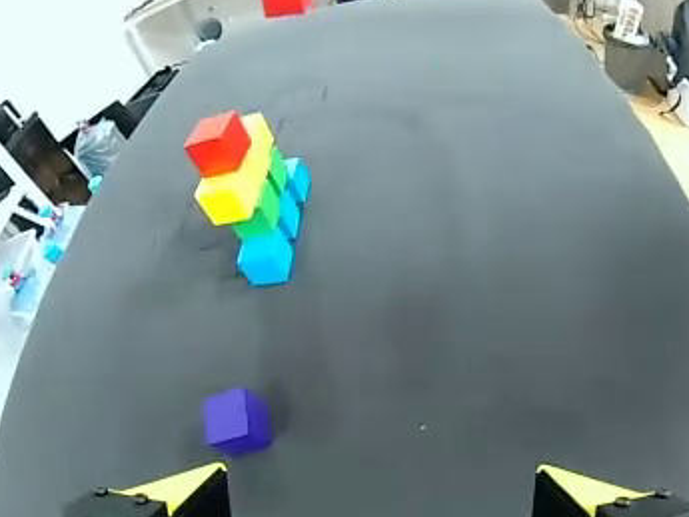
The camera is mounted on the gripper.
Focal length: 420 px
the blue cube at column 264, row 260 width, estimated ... 40 millimetres
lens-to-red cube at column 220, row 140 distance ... 230 millimetres
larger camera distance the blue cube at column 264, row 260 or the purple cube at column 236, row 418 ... The blue cube
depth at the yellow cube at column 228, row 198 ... 252 millimetres
